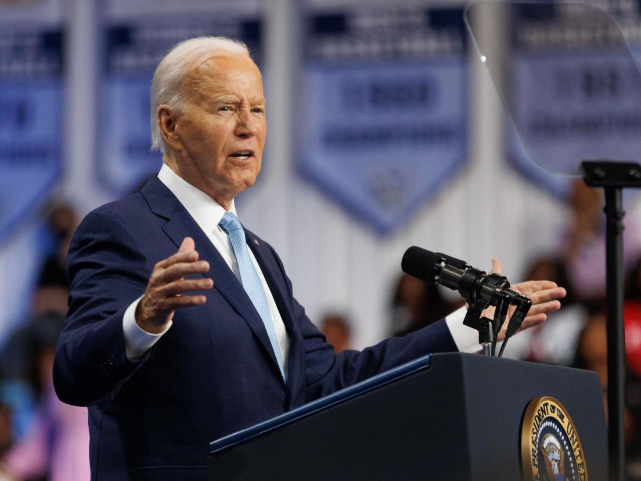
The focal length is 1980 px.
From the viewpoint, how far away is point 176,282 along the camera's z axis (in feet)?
9.64

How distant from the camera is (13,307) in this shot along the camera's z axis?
1274 centimetres

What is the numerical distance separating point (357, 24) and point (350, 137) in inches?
27.1

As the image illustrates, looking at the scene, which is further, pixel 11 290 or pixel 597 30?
pixel 11 290

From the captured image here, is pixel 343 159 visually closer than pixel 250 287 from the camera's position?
No

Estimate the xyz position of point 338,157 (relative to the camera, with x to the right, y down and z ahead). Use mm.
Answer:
(113, -513, 12171)

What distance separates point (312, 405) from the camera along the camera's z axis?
300 cm

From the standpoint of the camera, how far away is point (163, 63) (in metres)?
4.19

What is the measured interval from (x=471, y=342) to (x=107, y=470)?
0.91m

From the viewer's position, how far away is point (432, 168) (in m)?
11.9

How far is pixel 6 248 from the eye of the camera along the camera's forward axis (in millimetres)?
12942

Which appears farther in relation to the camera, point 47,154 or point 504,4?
point 47,154

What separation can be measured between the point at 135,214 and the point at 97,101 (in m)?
9.14

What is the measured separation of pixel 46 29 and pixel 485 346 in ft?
32.4

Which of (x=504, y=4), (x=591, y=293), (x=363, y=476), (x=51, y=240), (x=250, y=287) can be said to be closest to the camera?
(x=363, y=476)

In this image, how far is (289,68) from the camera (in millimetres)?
12447

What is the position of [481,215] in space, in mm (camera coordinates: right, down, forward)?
(968, -148, 11885)

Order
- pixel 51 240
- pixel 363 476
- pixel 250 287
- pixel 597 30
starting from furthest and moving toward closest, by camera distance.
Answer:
pixel 51 240
pixel 597 30
pixel 250 287
pixel 363 476

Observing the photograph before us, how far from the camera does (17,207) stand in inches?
508

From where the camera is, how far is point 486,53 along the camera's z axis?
18.0 ft

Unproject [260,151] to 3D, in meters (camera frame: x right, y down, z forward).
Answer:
(-0.13, -0.19, 4.15)

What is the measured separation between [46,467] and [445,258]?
8217mm

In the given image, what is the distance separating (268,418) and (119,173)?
30.2 ft
